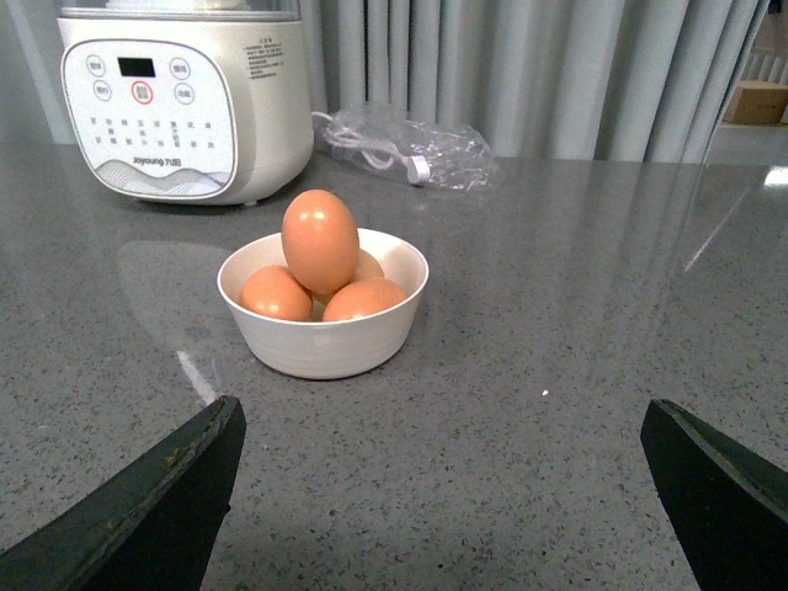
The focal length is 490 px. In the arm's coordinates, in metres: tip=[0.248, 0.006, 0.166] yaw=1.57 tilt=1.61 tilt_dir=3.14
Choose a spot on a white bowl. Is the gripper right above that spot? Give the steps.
White bowl: at (321, 345)
Going straight down, the gripper lands: below the image
Gap right in the image: about -0.045 m
Gap up in the image: about 0.127 m
Image right, in the arm's axes = (cos(yaw), sin(yaw)) = (cos(1.57), sin(1.57)) = (0.001, 1.000)
Image up, in the arm's axes = (-sin(yaw), cos(yaw)) = (-1.000, 0.001)
Move = gap right * image right + gap up * image up = -0.045 * (0.001, 1.000) + 0.127 * (-1.000, 0.001) = (-0.127, -0.045) m
New position = tip + move = (0.248, 0.006) + (-0.127, -0.045) = (0.121, -0.039) m
Distance to move = sqrt((-0.127)^2 + (-0.045)^2) = 0.135 m
Lined up (within 0.02 m)? 0.135 >= 0.02, so no
